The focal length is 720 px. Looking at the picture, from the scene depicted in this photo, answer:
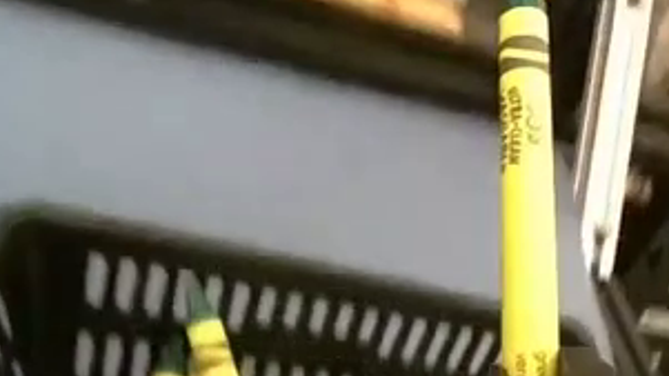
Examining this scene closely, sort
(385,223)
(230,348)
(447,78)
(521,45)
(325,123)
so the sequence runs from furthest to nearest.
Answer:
1. (447,78)
2. (325,123)
3. (385,223)
4. (230,348)
5. (521,45)

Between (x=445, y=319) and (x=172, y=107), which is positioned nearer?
(x=445, y=319)

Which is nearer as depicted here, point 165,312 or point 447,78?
point 165,312

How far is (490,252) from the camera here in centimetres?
30.3

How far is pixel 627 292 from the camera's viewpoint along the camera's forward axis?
18.07 inches

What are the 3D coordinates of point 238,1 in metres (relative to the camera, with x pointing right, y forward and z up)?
(-0.047, 0.391, 0.095)

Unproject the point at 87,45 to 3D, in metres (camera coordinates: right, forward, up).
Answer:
(-0.105, 0.337, 0.060)

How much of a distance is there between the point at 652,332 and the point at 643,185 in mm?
126

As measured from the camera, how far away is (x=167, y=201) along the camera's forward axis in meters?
0.271

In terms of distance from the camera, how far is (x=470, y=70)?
416mm

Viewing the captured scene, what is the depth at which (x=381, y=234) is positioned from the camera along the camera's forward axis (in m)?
0.291

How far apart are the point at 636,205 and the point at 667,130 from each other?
0.176ft

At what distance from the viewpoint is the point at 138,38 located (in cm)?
35.3

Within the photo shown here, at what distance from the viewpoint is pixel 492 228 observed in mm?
319

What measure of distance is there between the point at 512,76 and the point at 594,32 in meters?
0.259

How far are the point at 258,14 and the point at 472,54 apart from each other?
0.126 meters

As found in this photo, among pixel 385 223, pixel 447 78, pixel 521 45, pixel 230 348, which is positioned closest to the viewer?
pixel 521 45

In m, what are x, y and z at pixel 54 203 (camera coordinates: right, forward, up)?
(-0.091, 0.255, -0.006)

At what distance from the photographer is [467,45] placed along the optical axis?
43.2 cm

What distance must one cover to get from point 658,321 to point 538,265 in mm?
438

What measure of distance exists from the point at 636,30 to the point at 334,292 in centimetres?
22.9

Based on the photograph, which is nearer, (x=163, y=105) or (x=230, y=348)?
(x=230, y=348)

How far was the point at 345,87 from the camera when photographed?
1.229 ft
